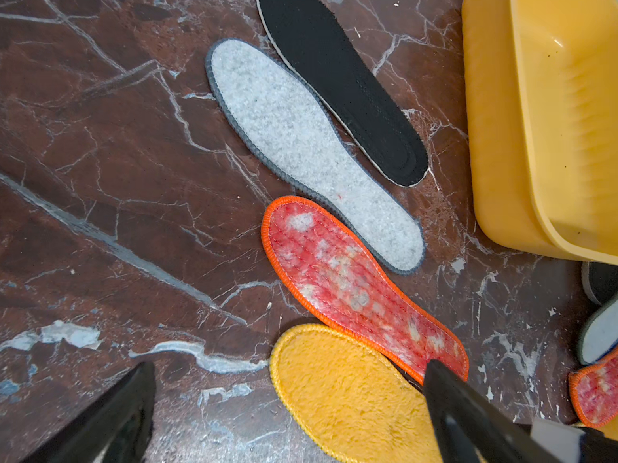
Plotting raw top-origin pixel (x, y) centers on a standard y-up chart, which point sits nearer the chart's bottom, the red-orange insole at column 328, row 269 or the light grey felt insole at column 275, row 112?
the light grey felt insole

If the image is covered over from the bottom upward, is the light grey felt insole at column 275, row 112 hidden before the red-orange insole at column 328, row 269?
no

